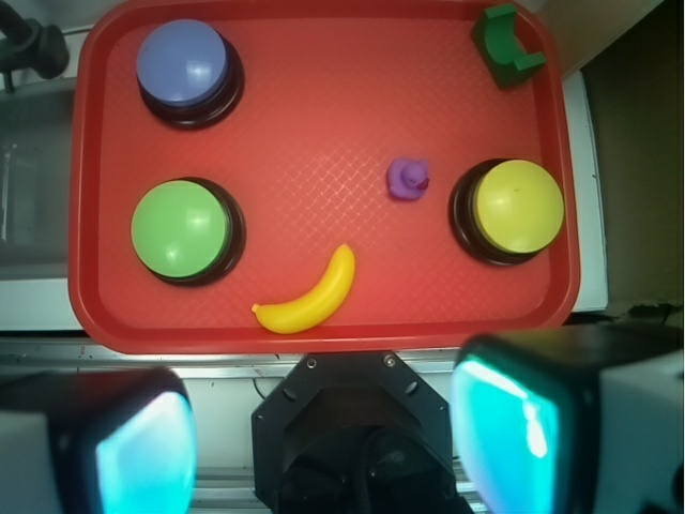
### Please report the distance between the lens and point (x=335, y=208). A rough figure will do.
roughly 0.29 m

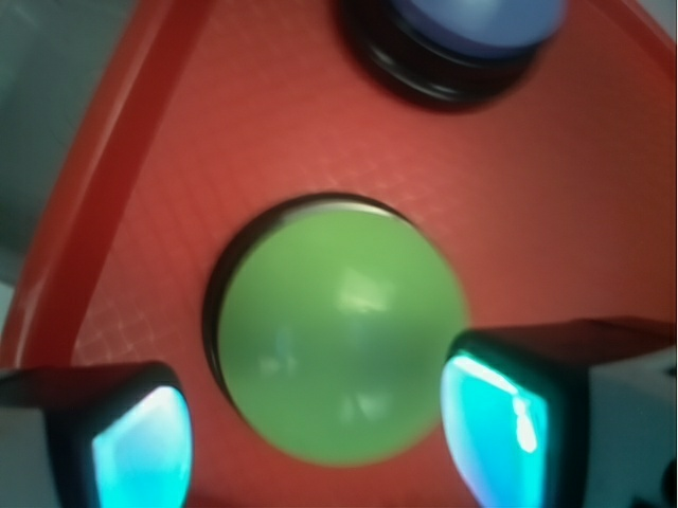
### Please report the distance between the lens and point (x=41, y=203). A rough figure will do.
roughly 0.12 m

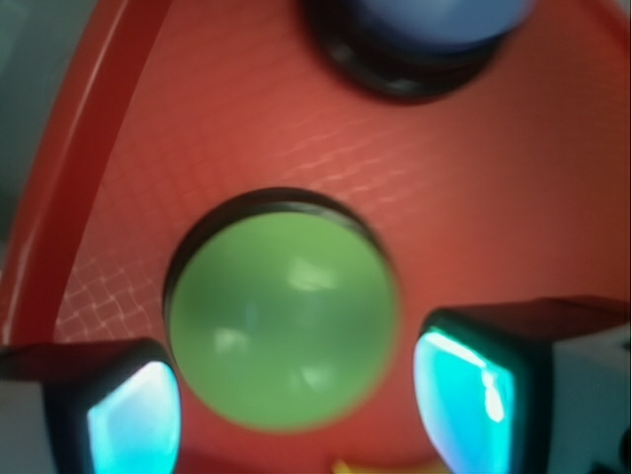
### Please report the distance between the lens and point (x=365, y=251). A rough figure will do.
roughly 0.10 m

